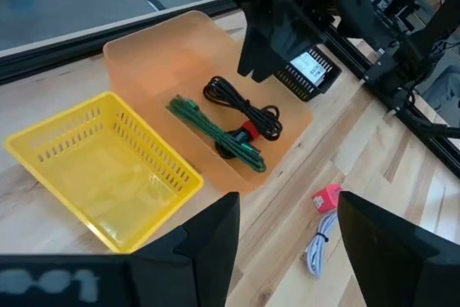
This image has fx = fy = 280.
Please say which is closer to the gripper's fingertips: the orange bin seen at (165,60) or the yellow basket seen at (93,153). Answer in JSON.
Answer: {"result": "yellow basket"}
What direction should the gripper shift laterally to get farther from the black basket seen at (301,86)? Answer in JSON.
Answer: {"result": "left"}
With a forward move of 1000 mm, do the fingertips end up beyond where they'd be level with the black basket seen at (301,86)? Answer in JSON.
Answer: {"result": true}
